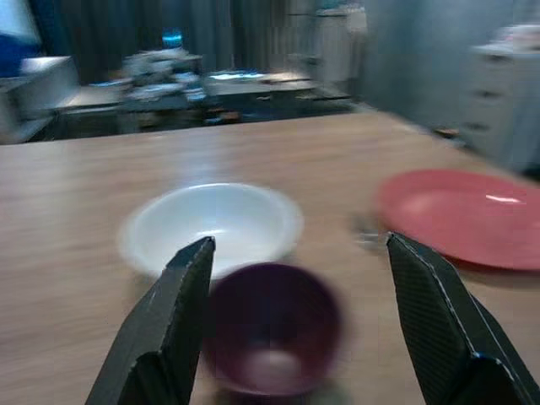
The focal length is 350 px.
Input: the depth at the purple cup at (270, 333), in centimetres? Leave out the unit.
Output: 22.0
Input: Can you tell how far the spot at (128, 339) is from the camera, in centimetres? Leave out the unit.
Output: 6.8
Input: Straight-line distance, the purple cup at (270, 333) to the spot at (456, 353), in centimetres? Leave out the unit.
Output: 16.6
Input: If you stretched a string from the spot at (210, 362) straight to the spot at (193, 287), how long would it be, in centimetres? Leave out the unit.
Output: 12.5
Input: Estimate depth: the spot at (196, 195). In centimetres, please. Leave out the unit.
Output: 35.4
